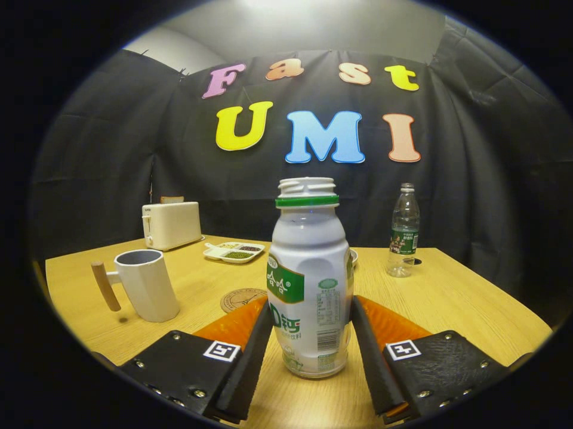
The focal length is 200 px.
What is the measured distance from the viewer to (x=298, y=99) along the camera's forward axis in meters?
0.872

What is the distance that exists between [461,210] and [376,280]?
653 mm

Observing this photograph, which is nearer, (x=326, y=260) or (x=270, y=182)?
(x=326, y=260)

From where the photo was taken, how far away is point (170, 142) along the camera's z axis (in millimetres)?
1075

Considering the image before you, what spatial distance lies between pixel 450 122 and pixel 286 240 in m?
1.099

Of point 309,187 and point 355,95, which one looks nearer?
point 309,187

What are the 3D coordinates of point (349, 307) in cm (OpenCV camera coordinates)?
(3.9, 7.0, 11.0)

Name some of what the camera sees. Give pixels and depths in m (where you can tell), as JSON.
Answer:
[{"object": "cream toaster", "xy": [170, 224], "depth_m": 0.617}, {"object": "green label", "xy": [404, 237], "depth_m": 0.351}, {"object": "pale wooden table", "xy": [453, 298], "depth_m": 0.214}, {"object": "wooden handle", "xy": [106, 287]}, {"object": "green-and-white label", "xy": [310, 286], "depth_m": 0.098}]

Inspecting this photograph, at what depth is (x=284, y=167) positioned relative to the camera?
0.896 meters

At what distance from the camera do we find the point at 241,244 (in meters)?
0.624

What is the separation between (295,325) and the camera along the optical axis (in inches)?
3.99

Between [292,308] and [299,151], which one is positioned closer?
[292,308]

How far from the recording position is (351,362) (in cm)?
13.6

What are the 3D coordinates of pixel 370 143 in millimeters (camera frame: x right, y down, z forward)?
(379, -390, 800)

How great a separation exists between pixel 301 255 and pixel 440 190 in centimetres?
94.2

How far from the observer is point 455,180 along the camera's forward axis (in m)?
0.630

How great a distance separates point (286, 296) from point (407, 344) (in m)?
0.072

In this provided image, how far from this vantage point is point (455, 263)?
375mm
